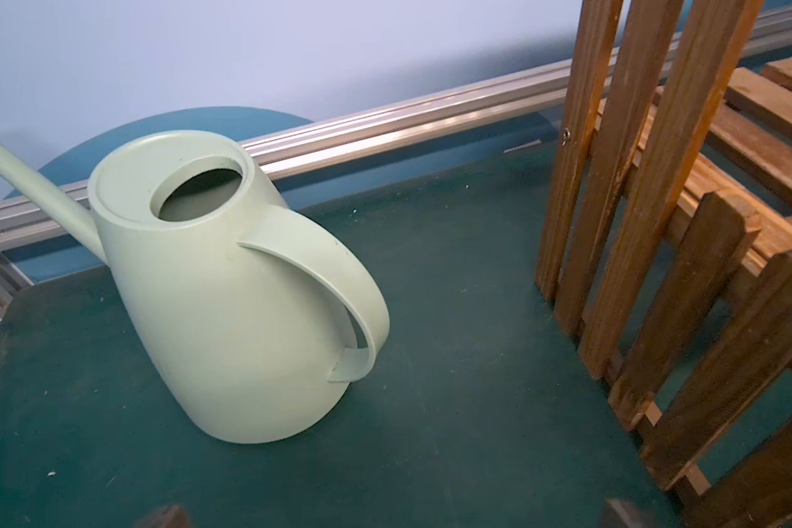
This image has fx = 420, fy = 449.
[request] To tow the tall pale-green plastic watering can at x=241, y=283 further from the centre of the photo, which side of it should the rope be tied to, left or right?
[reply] left
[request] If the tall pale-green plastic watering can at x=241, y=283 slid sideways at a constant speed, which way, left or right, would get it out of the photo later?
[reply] right
